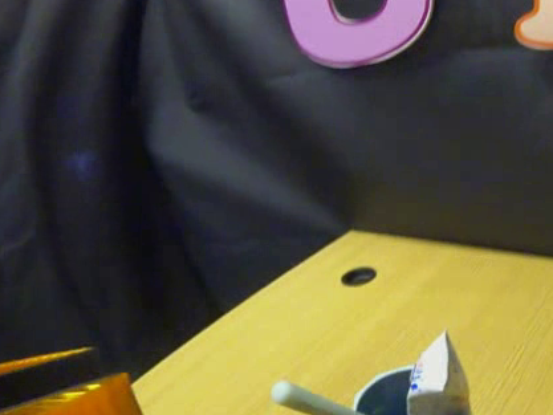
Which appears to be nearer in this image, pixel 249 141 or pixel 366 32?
pixel 366 32

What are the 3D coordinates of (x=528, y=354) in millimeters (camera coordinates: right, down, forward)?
(288, 197, 406)

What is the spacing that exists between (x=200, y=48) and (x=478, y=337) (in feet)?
2.379

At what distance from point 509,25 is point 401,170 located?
0.993ft

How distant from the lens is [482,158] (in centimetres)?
55.2

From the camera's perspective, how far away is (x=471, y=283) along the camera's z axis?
1.906ft

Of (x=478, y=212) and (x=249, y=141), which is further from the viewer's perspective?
(x=249, y=141)

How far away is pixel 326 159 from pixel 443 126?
226 mm

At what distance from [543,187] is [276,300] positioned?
1.606ft

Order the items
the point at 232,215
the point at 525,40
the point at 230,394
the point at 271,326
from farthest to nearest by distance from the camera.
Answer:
the point at 232,215 > the point at 271,326 > the point at 230,394 > the point at 525,40

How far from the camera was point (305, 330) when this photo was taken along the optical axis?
62.5cm

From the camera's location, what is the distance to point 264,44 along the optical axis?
0.689 m

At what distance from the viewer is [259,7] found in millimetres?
668

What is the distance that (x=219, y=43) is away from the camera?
2.308ft

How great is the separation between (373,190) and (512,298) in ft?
1.014

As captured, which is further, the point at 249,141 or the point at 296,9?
the point at 249,141

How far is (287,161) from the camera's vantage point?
78.5 centimetres

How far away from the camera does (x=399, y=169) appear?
650 millimetres

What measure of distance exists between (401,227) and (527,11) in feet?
1.460

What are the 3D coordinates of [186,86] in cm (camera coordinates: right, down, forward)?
(-20.5, -26.9, 82.0)

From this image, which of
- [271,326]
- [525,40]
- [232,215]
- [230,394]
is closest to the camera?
[525,40]

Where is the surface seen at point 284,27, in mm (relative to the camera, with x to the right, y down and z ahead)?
(-23, -334, 661)

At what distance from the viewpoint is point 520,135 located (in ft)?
1.625
